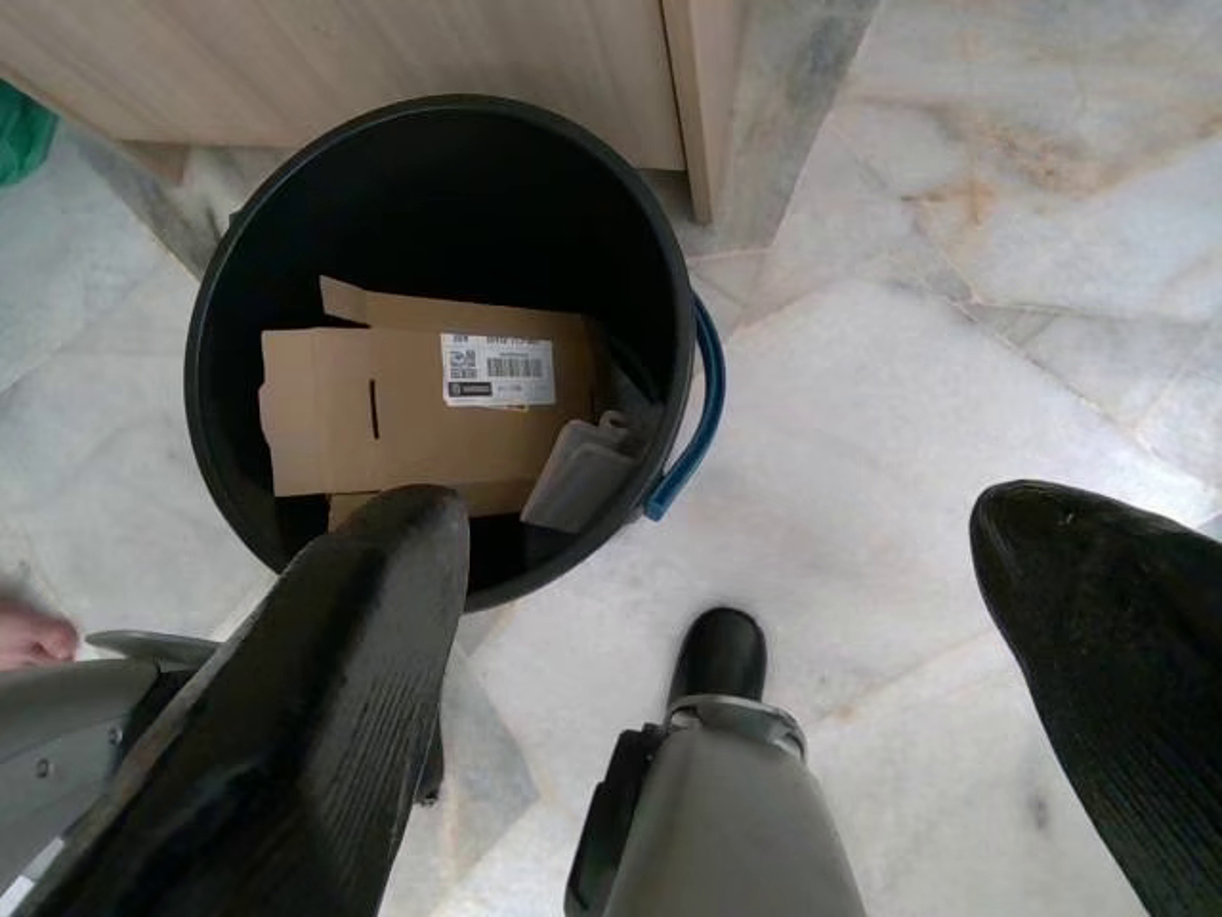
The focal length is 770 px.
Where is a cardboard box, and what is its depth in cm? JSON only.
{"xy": [358, 419], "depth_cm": 50.5}
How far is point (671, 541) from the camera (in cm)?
65.8
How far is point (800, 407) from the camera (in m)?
0.651
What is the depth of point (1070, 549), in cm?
7.9
